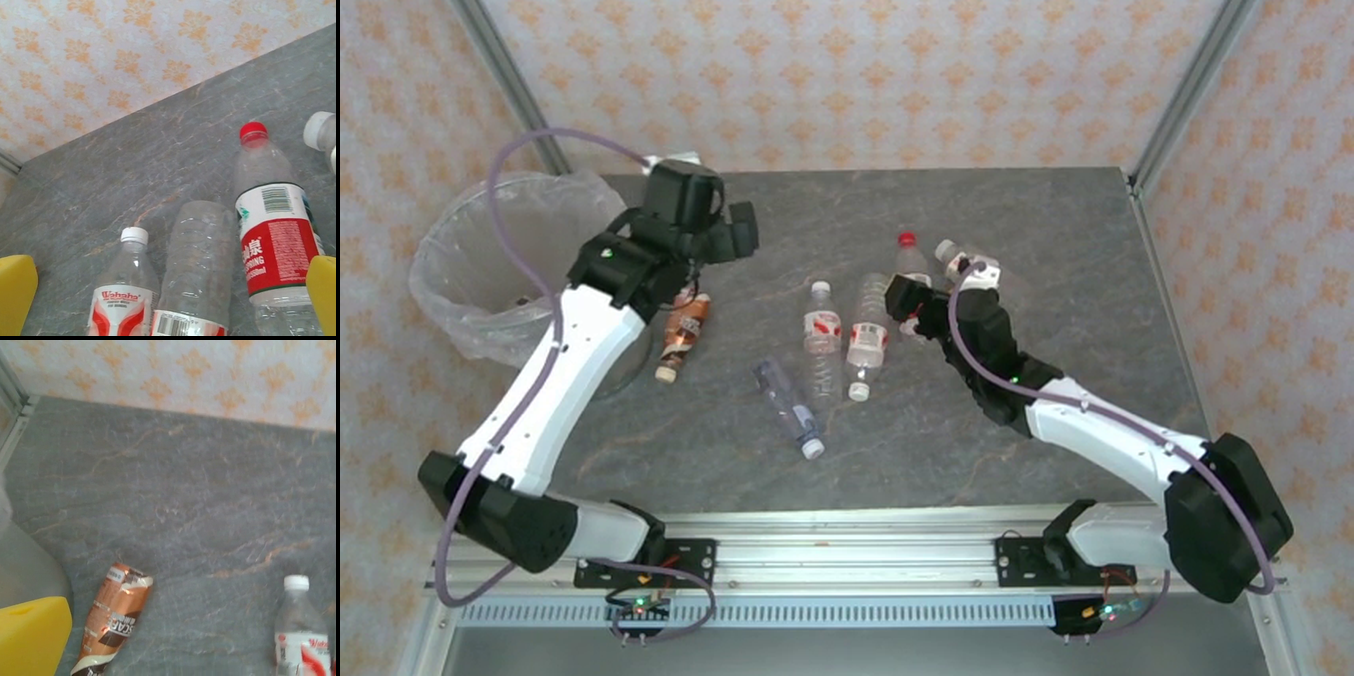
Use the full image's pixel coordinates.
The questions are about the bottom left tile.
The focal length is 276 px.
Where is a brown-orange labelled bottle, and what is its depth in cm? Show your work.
Position in the image: (115, 616)
Endpoints: (87, 615), (129, 634)
Size in the image = sqrt((129 - 87)**2 + (634 - 615)**2) = 46 px
True size ~ 5.5 cm
Depth = focal length * true size / size in the image = 276 * 5.5 / 46 = 33.0 cm
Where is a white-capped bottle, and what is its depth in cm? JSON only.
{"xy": [300, 627], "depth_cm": 32.5}
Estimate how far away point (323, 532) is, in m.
0.449
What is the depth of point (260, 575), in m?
0.410
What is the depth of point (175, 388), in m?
0.510
